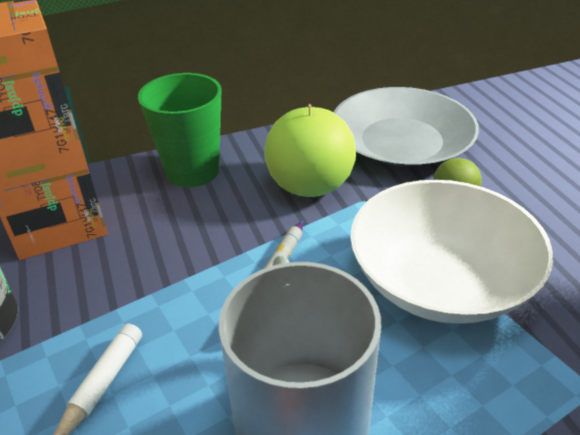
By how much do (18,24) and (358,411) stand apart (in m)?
0.341

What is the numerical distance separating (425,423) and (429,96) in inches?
15.49

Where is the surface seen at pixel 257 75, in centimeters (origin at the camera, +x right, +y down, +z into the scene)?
(-14.0, -60.6, 258.7)

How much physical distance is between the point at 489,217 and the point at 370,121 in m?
0.208

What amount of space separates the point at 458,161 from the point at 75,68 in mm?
2489

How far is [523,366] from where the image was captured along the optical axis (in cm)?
41.6

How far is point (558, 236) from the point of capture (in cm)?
51.8

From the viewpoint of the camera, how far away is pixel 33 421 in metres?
0.395

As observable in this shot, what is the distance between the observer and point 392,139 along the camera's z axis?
63.3 centimetres

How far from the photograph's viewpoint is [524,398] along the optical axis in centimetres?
39.7

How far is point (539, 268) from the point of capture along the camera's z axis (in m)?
0.439

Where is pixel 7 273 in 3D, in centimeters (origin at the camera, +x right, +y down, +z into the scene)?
(-23.3, 4.7, 50.1)

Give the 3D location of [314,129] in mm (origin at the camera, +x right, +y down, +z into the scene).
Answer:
(21, -76, 520)

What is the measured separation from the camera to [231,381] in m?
0.324

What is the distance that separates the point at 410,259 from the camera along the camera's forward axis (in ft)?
1.624

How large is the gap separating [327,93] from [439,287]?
2.062m

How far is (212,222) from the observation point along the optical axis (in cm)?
54.4
